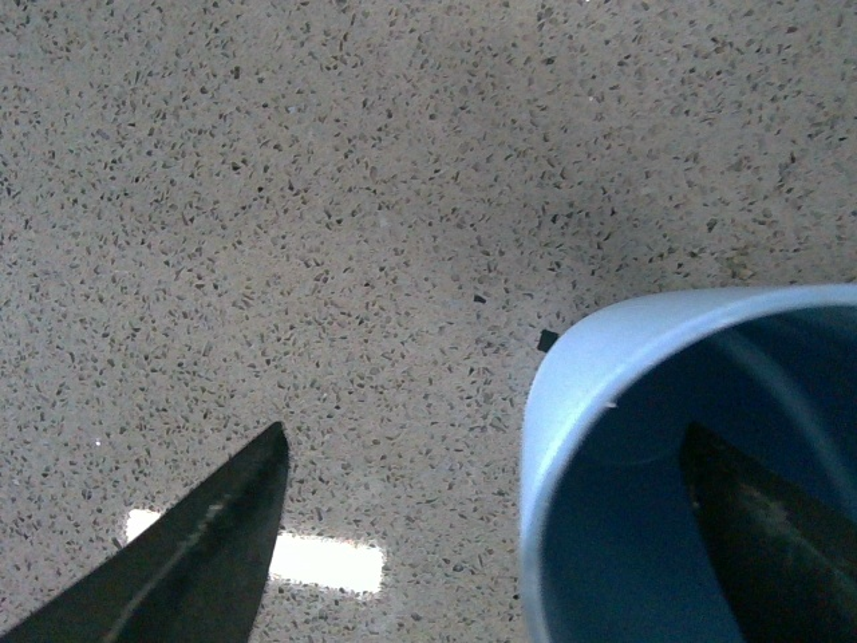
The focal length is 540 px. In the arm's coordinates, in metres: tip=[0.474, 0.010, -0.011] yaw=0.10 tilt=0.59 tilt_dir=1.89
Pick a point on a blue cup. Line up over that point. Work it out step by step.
Blue cup: at (563, 444)
Going straight down, the gripper lands at: (483, 407)
Gap right in the image ~ 0.013 m
Gap up in the image ~ 0.006 m, after correcting for the viewing angle (in raw pixels, the point is below the landing spot)
Image right, in the arm's axes = (cos(yaw), sin(yaw)) = (cos(0.10), sin(0.10)) = (0.995, 0.100)
Image up, in the arm's axes = (-sin(yaw), cos(yaw)) = (-0.100, 0.995)
Move = gap right * image right + gap up * image up = 0.013 * (0.995, 0.100) + 0.006 * (-0.100, 0.995) = (0.012, 0.007) m
Goal = tip + move = (0.474, 0.010) + (0.012, 0.007) = (0.486, 0.017) m
Length of the move = sqrt(0.012**2 + 0.007**2) = 0.014 m
Lined up to begin with (within 0.02 m)? 0.014 < 0.02, so yes
